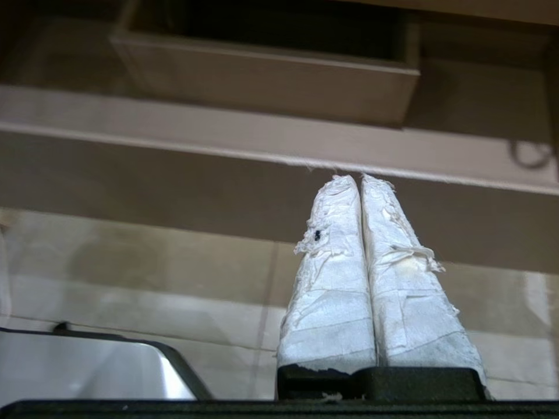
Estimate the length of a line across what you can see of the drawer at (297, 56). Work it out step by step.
True size ≈ 41.9 cm
Edges: (113, 35), (418, 70)
Size in pixels = √((418 - 113)² + (70 - 35)²) = 307 px
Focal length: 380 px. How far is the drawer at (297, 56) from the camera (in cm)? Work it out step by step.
Distance = focal length · true size / size in pixels = 380 · 41.9 / 307 = 51.9 cm
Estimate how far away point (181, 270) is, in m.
0.766
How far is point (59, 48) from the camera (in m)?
0.641
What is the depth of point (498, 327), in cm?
73.1
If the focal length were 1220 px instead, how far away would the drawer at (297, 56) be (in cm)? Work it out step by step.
Distance = focal length · true size / size in pixels = 1220 · 41.9 / 307 = 166.5 cm
